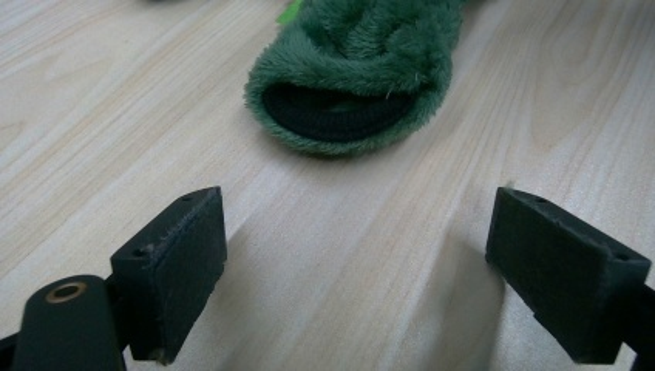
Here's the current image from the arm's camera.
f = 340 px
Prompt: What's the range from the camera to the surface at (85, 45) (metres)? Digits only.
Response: 0.148

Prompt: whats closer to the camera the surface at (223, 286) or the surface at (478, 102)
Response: surface at (223, 286)

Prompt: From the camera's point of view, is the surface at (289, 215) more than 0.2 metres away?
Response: no

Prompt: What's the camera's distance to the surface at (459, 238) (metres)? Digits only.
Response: 0.106

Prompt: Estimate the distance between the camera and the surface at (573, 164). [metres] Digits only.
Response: 0.119

